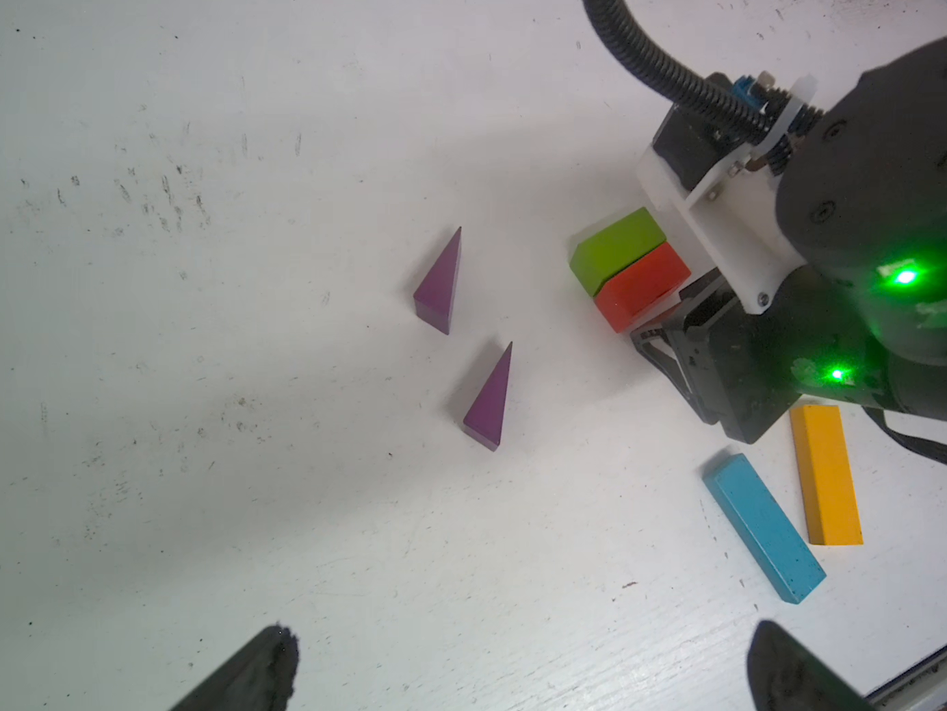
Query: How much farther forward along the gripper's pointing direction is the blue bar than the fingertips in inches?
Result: 6.6
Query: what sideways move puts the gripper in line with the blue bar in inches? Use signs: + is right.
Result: 6.2
